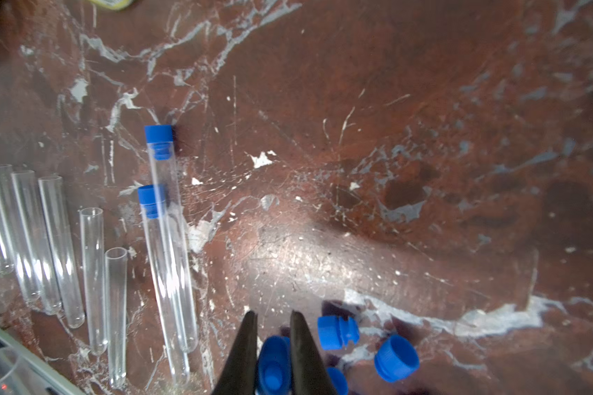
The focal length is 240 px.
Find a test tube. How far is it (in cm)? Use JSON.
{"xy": [50, 183], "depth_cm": 20.7}
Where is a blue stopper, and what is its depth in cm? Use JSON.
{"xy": [397, 359], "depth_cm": 11.5}
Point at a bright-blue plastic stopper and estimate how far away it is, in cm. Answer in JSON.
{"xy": [339, 381], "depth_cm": 13.9}
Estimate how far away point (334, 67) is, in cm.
11.1
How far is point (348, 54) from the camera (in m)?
0.11
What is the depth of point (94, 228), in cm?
20.8
